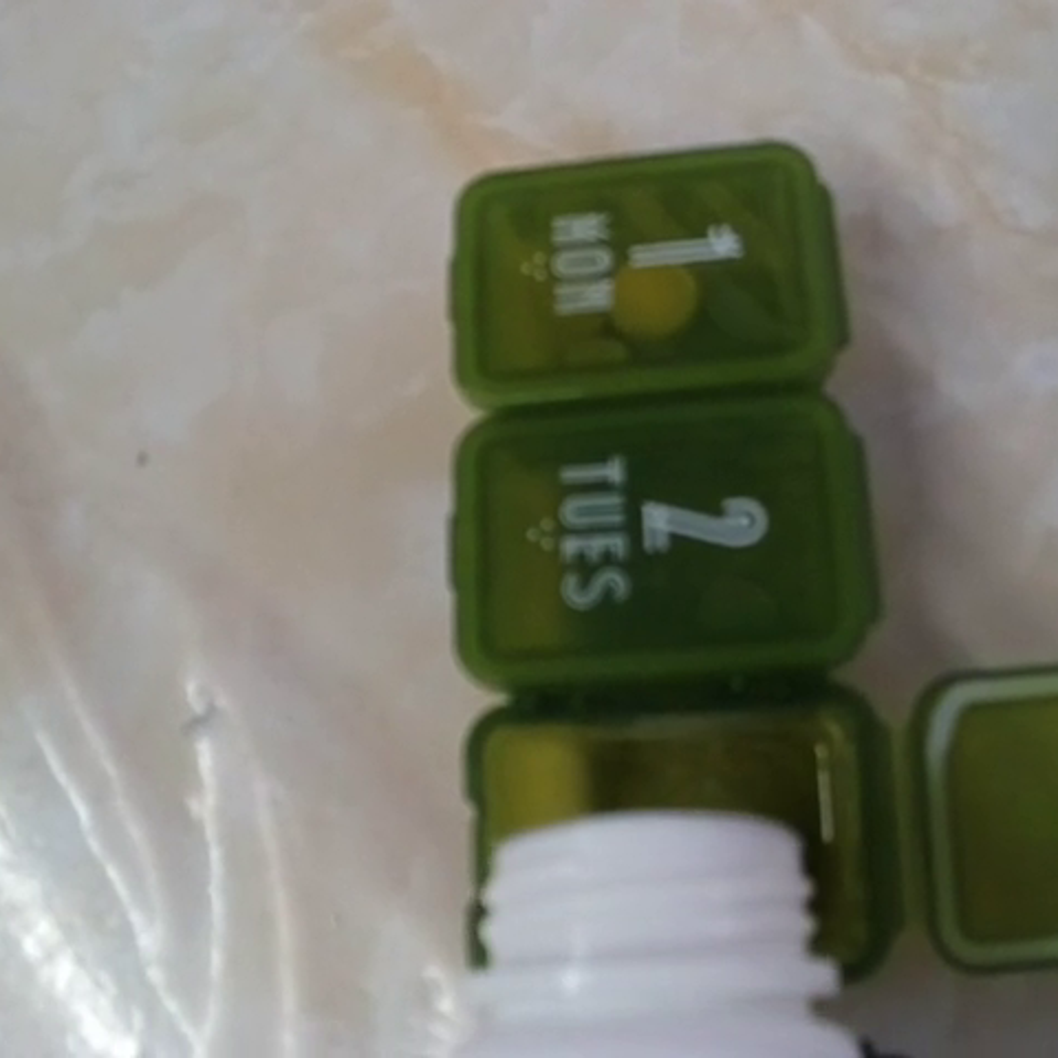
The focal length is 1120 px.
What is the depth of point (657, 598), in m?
0.107
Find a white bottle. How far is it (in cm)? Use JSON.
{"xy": [646, 935], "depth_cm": 7.5}
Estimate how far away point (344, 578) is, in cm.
13.6
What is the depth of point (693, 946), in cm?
7.5
